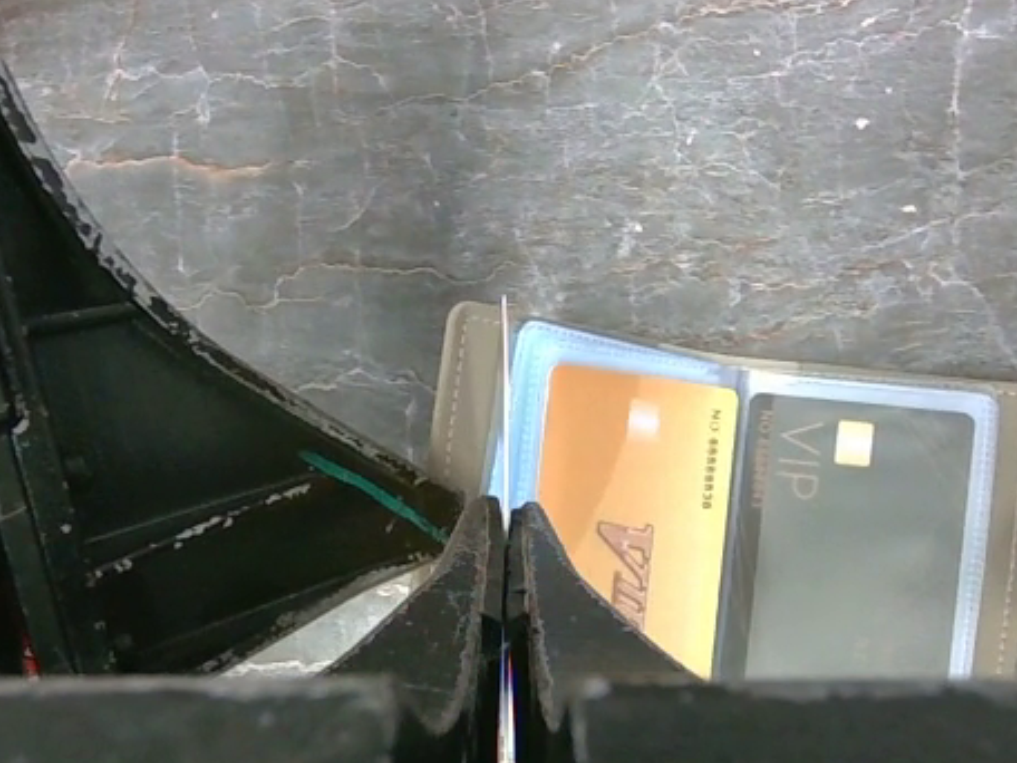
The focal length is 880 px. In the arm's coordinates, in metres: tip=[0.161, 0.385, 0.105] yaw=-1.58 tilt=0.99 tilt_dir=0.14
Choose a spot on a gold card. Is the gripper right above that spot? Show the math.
Gold card: pixel (638, 447)
Where the gripper would land: (570, 515)
Offset right in the picture ≈ 0.017 m
Offset up in the picture ≈ 0.017 m
Picture right, in the arm's axes = (cos(yaw), sin(yaw)) = (cos(-1.58), sin(-1.58)) = (-0.009, -1.000)
Picture up, in the arm's axes = (-sin(yaw), cos(yaw)) = (1.000, -0.009)
Move = offset right * picture right + offset up * picture up = 0.017 * (-0.009, -1.000) + 0.017 * (1.000, -0.009) = (0.017, -0.017) m
Target = tip + move = (0.161, 0.385) + (0.017, -0.017) = (0.178, 0.368) m
Distance to move = sqrt(0.017^2 + (-0.017)^2) = 0.024 m
Lined up (within 0.02 m)? 0.024 >= 0.02, so no
